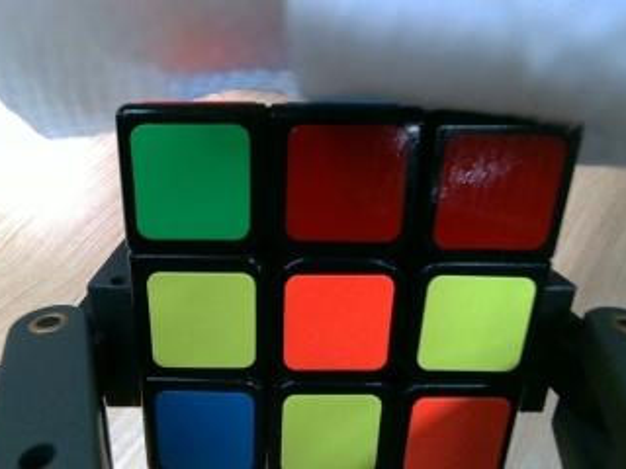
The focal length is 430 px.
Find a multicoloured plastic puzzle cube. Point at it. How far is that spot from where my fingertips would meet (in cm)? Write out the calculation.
Where the fingertips would meet: at (301, 241), depth ≈ 11.2 cm
Multicoloured plastic puzzle cube: at (343, 225), depth ≈ 6.4 cm
Ahead = object depth − fingertip depth = 6.4 − 11.2 = -4.8 cm
Right of the fingertips ≈ 0.2 cm
Down from the fingertips ≈ -0.3 cm
Distance = √(ahead² + right² + down²) = √((-4.8)² + 0.2² + (-0.3)²) = 4.8 cm
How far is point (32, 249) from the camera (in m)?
0.20
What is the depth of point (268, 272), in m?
0.07
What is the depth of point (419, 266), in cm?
6.5
